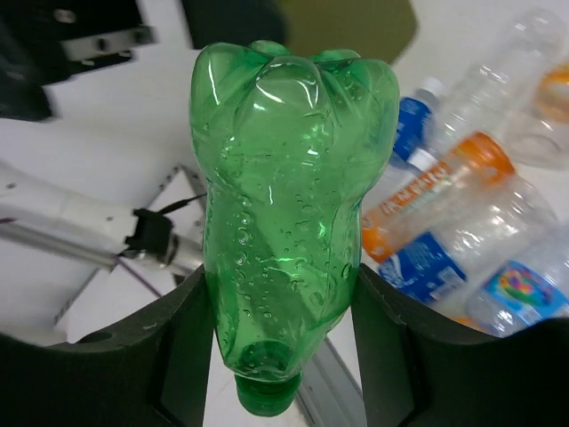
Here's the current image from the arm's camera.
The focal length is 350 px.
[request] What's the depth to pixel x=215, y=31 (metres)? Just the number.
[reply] 0.183
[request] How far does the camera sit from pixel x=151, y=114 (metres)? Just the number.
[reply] 0.821
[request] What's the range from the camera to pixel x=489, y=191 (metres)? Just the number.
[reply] 0.360
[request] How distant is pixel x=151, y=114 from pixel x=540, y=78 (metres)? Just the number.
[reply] 0.750
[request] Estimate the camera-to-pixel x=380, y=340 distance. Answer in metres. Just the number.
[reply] 0.094
